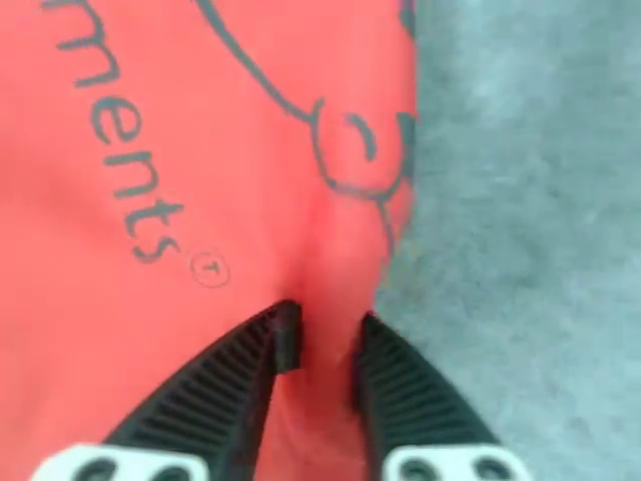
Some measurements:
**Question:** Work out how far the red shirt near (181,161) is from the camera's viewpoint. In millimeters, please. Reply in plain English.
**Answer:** The red shirt near (181,161) lies at roughly 136 mm from the camera.

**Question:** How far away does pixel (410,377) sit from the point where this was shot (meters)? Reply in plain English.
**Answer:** The estimated depth of pixel (410,377) from the camera is 0.10 m.

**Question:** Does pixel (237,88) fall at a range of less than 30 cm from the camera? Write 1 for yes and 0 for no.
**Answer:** 1

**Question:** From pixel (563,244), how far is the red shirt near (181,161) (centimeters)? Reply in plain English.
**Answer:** The red shirt near (181,161) lies at a distance from pixel (563,244) of about 14 cm.

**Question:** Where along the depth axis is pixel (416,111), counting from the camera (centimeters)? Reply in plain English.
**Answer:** From the viewpoint of this photo, pixel (416,111) is 15 cm away.

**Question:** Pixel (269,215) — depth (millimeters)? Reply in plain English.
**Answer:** Seen from the camera, pixel (269,215) lies at a depth of 141 mm.

